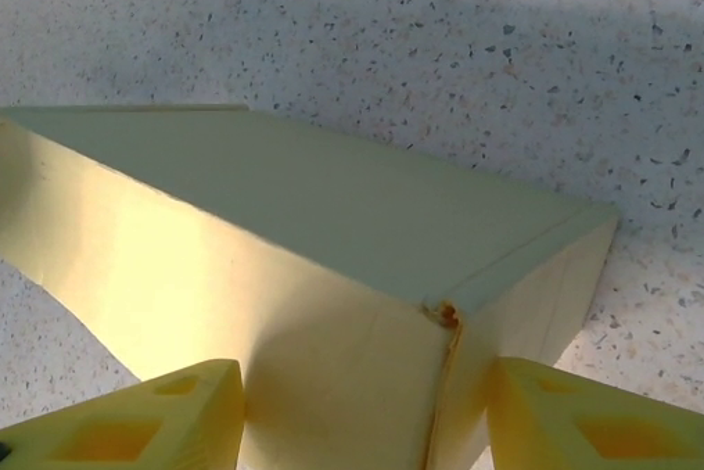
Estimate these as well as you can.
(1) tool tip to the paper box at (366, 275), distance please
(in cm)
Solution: 2.2
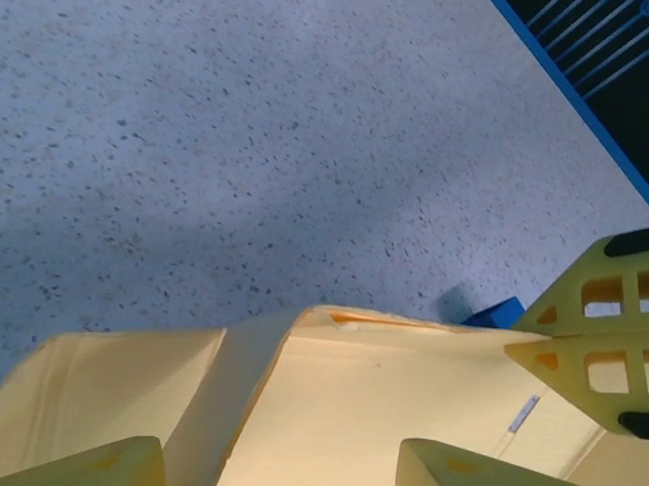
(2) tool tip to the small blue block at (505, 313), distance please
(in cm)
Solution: 25.0
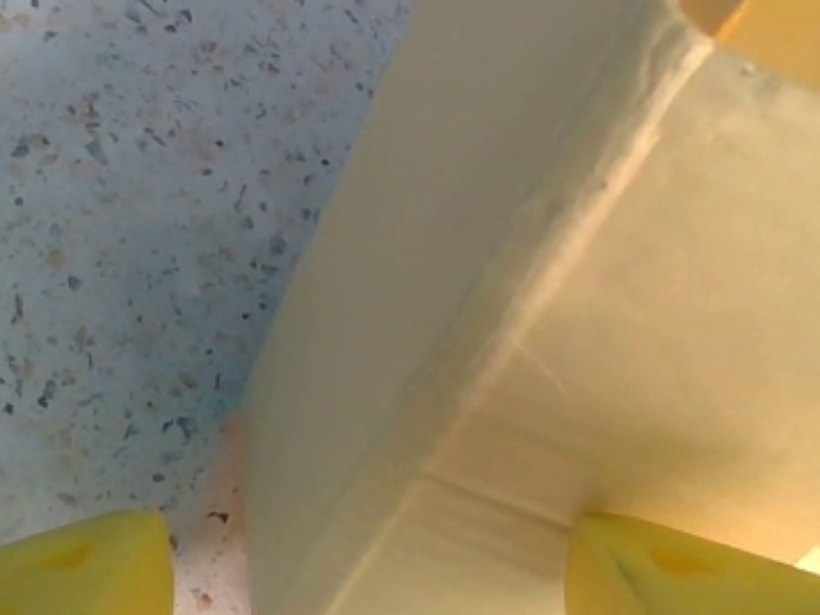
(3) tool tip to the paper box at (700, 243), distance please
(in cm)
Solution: 4.8
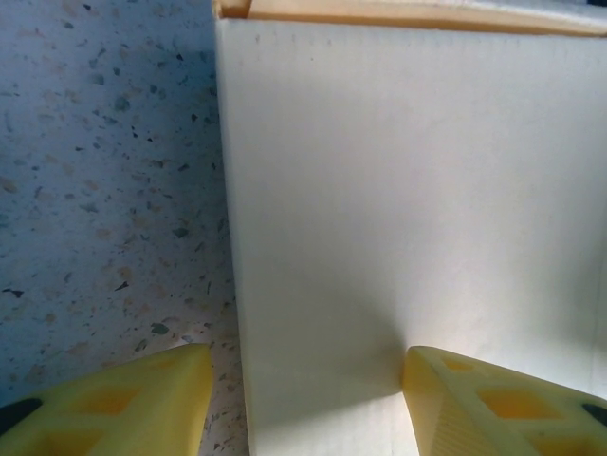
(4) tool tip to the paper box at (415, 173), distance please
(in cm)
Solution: 5.3
